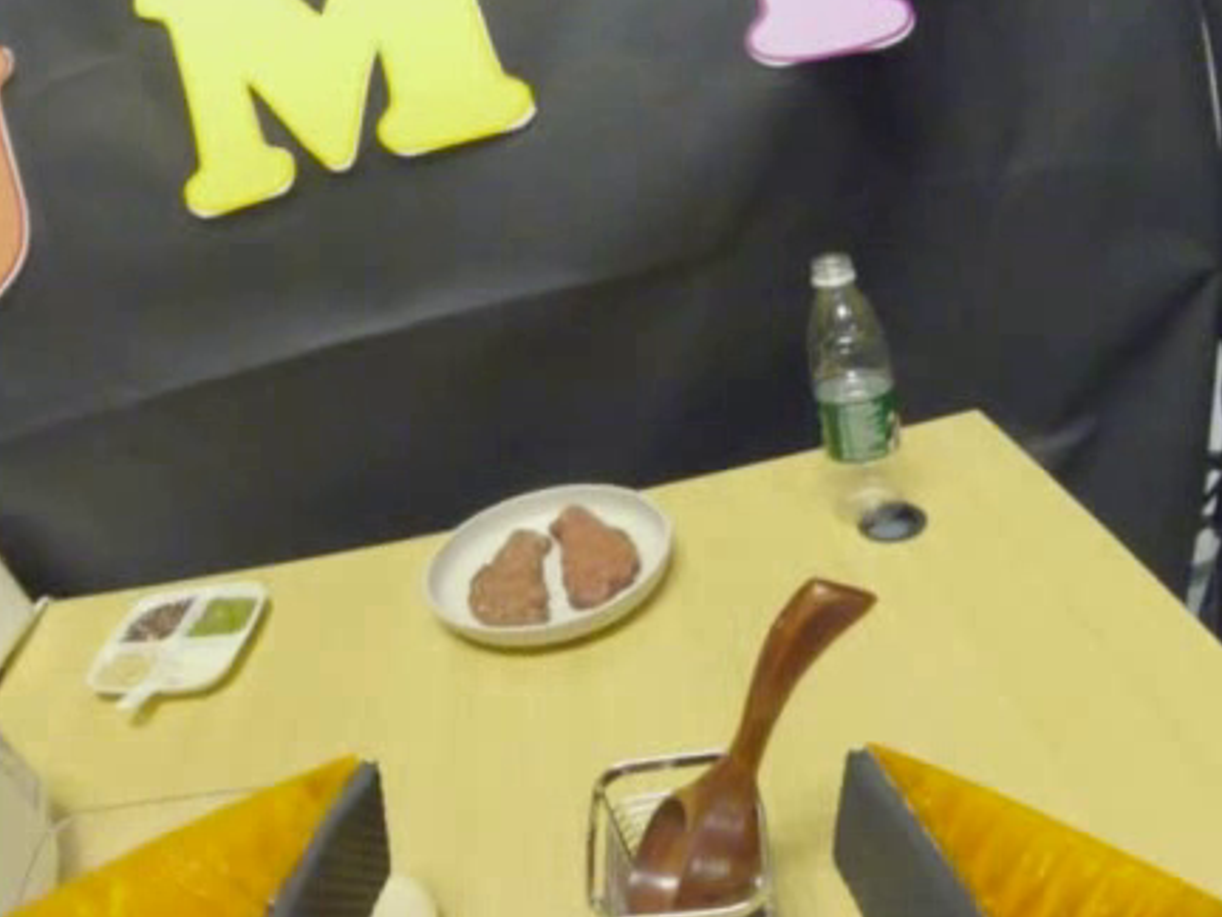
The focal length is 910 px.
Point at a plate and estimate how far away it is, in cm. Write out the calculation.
Pixel: (547, 505)
Endpoints: (429, 593), (672, 539)
Span in pixels = √((672 - 429)² + (593 - 539)²) = 249 px
True span ≈ 20.3 cm
Distance from the camera = focal length · true span / span in pixels = 910 · 20.3 / 249 = 74.2 cm
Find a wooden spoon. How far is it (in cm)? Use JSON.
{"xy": [697, 858], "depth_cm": 33.7}
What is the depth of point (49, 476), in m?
0.880
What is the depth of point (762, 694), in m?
0.351
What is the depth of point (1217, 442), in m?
0.912
